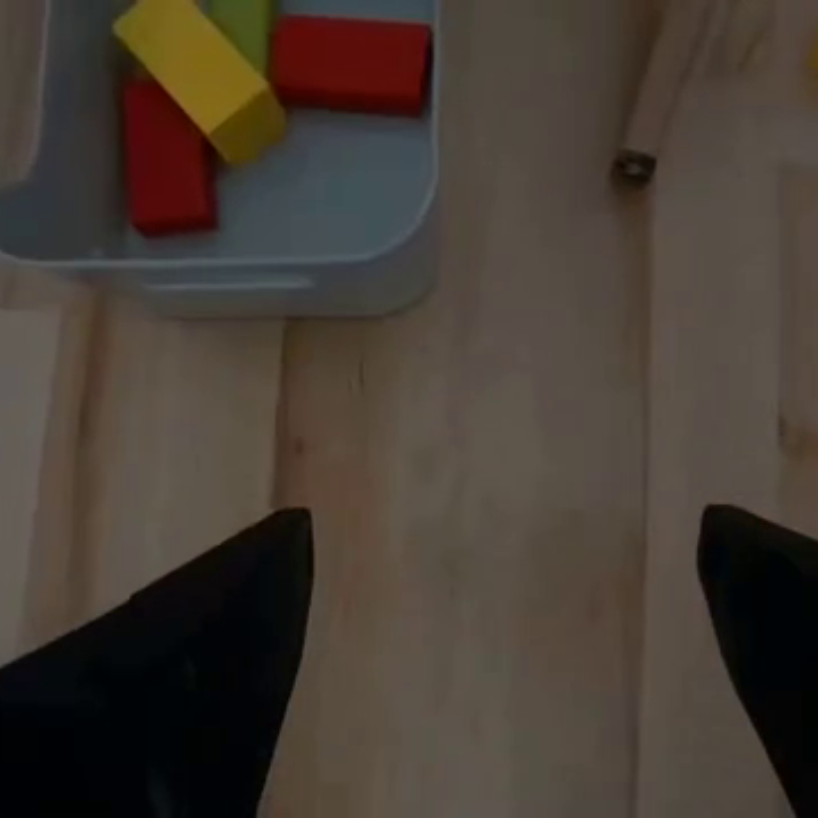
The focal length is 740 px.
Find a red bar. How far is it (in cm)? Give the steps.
Position in the image: (351, 64)
Opposite edges: (274, 59), (428, 71)
Size in pixels = sqrt((428 - 274)^2 + (71 - 59)^2) = 154 px
Actual size: about 6.0 cm
Distance = focal length * actual size / size in pixels = 740 * 6.0 / 154 = 28.8 cm
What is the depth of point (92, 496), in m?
0.281
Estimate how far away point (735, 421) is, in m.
0.266
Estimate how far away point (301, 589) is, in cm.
9.8
